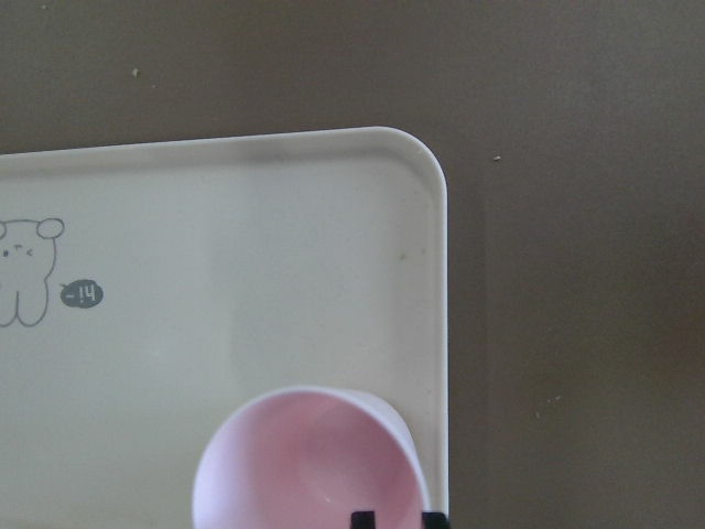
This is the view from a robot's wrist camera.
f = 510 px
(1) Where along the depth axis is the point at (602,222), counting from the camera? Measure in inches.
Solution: 8.9 inches
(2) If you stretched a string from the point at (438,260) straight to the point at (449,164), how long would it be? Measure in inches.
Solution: 1.8 inches
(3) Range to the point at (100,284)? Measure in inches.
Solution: 11.2 inches
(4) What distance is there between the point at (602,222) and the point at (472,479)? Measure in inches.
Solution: 5.1 inches
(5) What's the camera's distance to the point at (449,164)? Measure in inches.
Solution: 9.6 inches
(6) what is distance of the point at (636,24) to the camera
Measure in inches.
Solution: 9.0 inches
